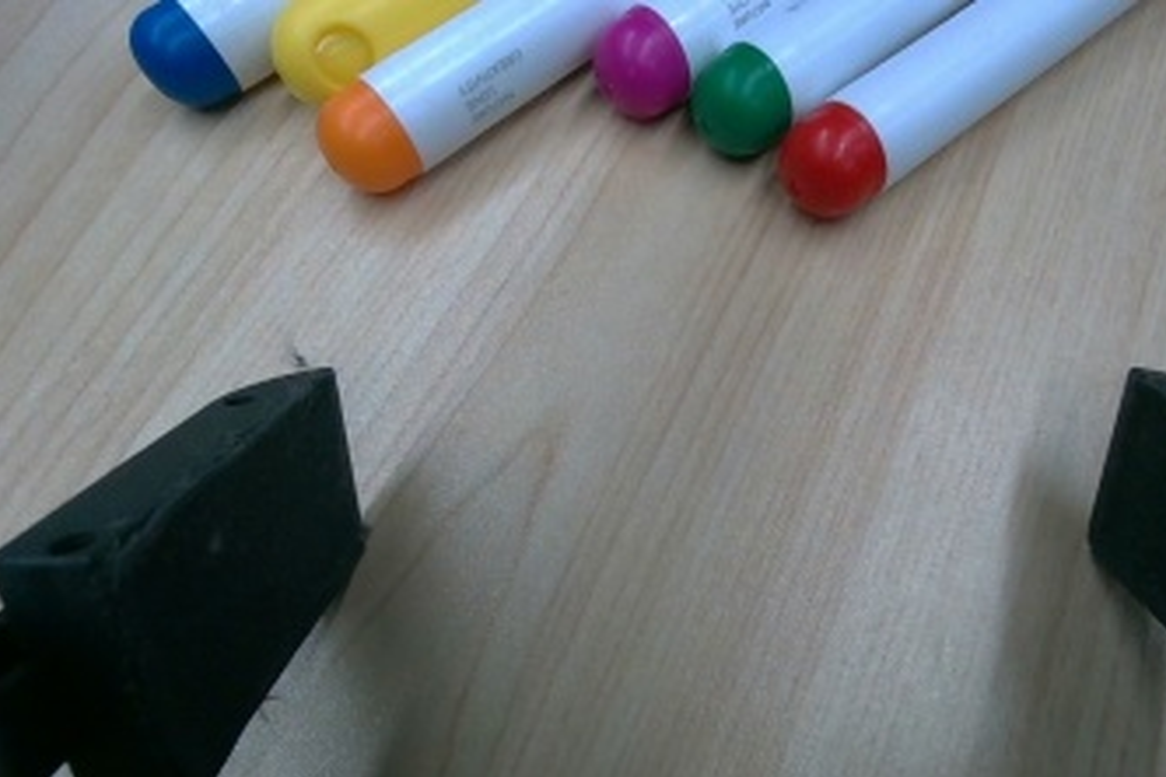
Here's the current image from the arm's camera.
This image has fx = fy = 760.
Tell me how wide the marker cap at column 726, row 89 is.
Roughly 0.014 meters.
